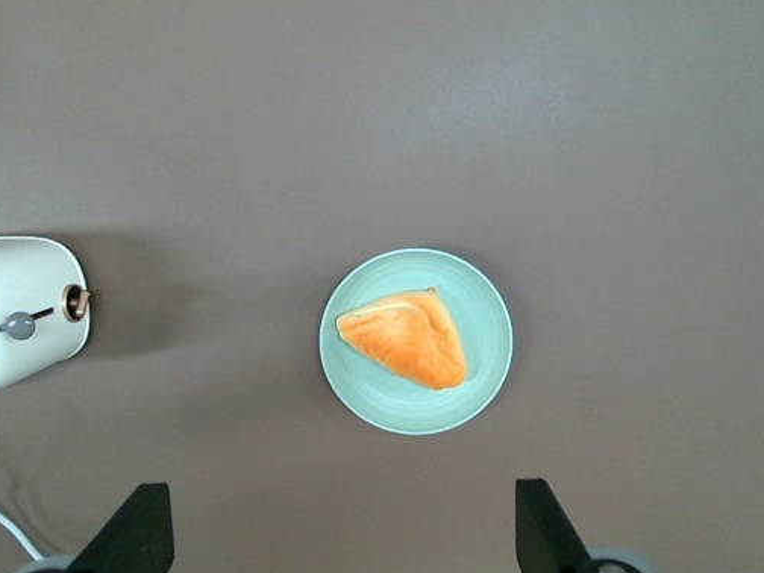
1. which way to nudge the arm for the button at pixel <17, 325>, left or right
For the button at pixel <17, 325>, it's left.
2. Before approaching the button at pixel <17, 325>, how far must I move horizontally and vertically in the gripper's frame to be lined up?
The gripper should go 30.2 cm left and 3.1 cm down.
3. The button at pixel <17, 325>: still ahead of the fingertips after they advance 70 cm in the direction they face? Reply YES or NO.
NO
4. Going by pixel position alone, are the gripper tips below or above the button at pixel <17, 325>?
In the picture, the gripper tips are below the button at pixel <17, 325>.
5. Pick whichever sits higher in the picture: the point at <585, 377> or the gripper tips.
The point at <585, 377> is higher in the picture.
